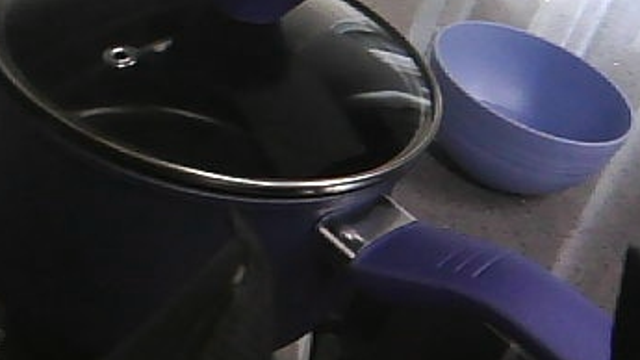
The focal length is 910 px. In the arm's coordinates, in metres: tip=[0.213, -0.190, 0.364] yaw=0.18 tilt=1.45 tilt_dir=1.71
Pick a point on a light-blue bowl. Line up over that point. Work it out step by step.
Light-blue bowl: pixel (507, 136)
Where the gripper would land: below the picture
Error right in the picture ~ 0.113 m
Error up in the picture ~ 0.382 m
Picture right, in the arm's axes = (cos(yaw), sin(yaw)) = (cos(0.18), sin(0.18)) = (0.984, 0.179)
Picture up, in the arm's axes = (-sin(yaw), cos(yaw)) = (-0.179, 0.984)
Move = error right * picture right + error up * picture up = 0.113 * (0.984, 0.179) + 0.382 * (-0.179, 0.984) = (0.043, 0.396) m
New position = tip + move = (0.213, -0.190) + (0.043, 0.396) = (0.256, 0.206) m
Length of the move = sqrt(0.043**2 + 0.396**2) = 0.398 m
Lined up before moving (within 0.02 m)? 0.398 >= 0.02, so no
